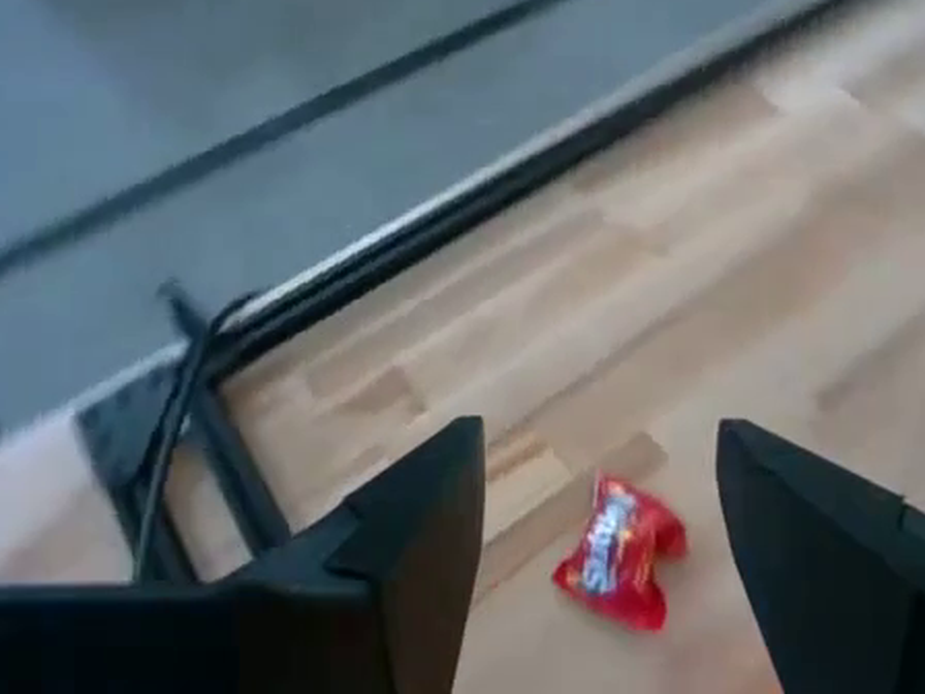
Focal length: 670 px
How far is it, along the gripper's heading, from the fingertips to the red gummy at (603,575)?
[A] 11.1 cm
[B] 18.9 cm
[B] 18.9 cm
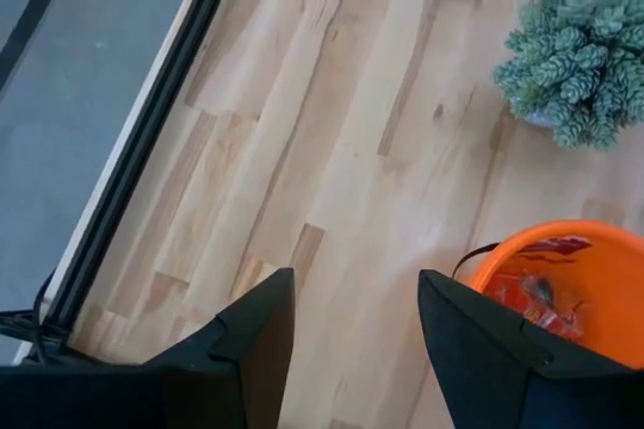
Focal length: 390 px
How far is it, along the gripper's heading, from the fingertips to the round orange plastic bucket at (642,319)?
[A] 7.9 cm
[B] 15.1 cm
[B] 15.1 cm
